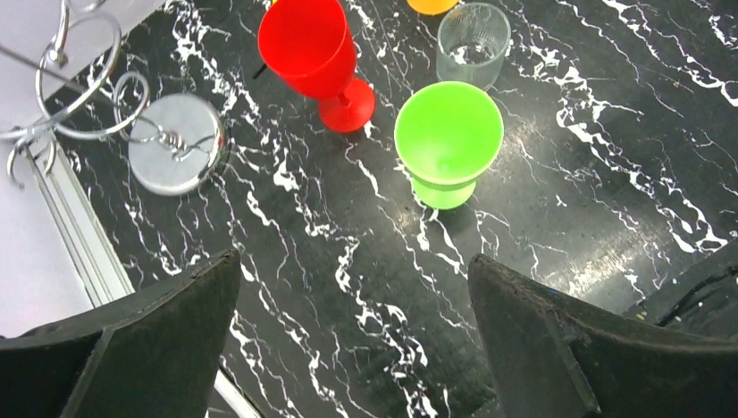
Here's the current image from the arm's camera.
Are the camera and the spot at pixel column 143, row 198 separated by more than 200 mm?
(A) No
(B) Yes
B
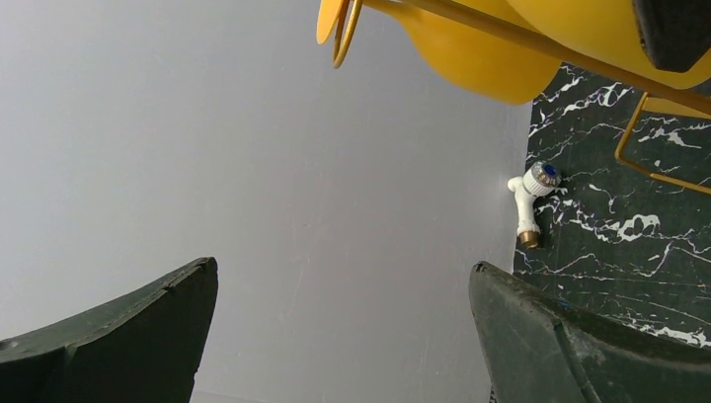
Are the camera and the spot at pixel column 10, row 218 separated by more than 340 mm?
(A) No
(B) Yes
B
